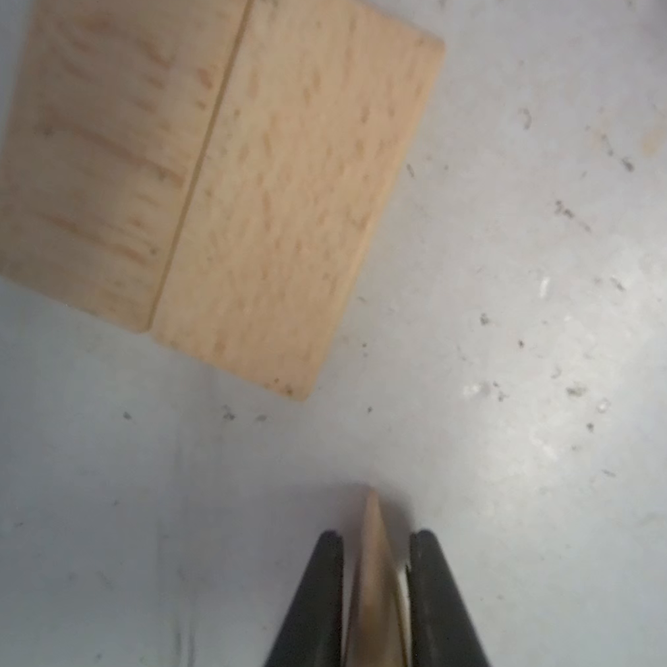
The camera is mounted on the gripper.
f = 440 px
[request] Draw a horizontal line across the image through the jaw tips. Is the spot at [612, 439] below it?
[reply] no
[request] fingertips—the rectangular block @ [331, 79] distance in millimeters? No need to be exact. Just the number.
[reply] 87
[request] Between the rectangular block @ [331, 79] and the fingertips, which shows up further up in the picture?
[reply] the rectangular block @ [331, 79]
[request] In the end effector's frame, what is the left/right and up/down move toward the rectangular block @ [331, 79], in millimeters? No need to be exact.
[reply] 7 to the left, 86 up
